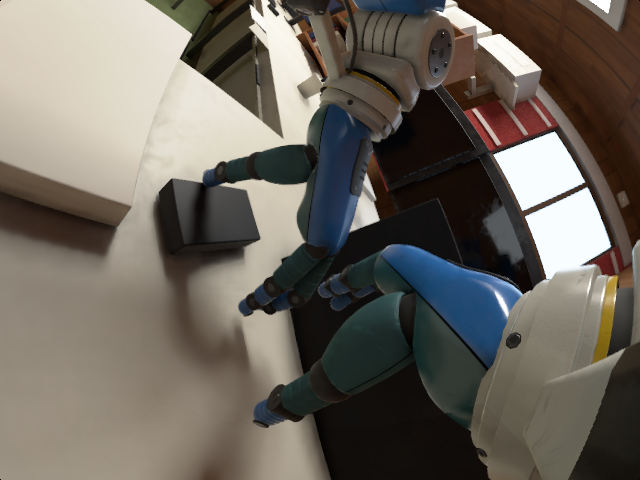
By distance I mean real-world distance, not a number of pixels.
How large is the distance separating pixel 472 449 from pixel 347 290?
0.777ft

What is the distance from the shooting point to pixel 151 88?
0.151m

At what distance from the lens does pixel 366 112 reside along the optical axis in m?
0.139

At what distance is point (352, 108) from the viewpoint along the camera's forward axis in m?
0.139

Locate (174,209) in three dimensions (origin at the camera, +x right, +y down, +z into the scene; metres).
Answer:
(-0.115, -0.024, 0.166)

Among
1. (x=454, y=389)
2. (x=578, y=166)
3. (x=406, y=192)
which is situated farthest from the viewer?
(x=578, y=166)

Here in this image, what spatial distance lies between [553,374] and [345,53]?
0.677 ft

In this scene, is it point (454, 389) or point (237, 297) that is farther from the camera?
point (237, 297)

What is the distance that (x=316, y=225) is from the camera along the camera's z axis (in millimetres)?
148

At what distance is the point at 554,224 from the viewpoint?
3.316 feet

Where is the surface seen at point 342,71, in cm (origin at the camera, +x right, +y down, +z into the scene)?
(1.5, -11.1, 13.2)

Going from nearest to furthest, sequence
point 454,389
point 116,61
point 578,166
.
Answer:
point 454,389, point 116,61, point 578,166

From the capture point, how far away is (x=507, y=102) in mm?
1199

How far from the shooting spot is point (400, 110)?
0.152 m

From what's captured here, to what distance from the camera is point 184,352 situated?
0.152 metres

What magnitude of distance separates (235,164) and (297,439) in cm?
28.9

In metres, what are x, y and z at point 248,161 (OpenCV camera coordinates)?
(-0.053, -0.058, 0.167)

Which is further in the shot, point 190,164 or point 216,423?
point 190,164

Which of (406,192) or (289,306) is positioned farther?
(406,192)

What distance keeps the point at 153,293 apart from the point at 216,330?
66 mm

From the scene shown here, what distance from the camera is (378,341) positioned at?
7.7 centimetres

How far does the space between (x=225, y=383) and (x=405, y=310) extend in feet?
0.578

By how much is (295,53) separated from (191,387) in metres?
1.414
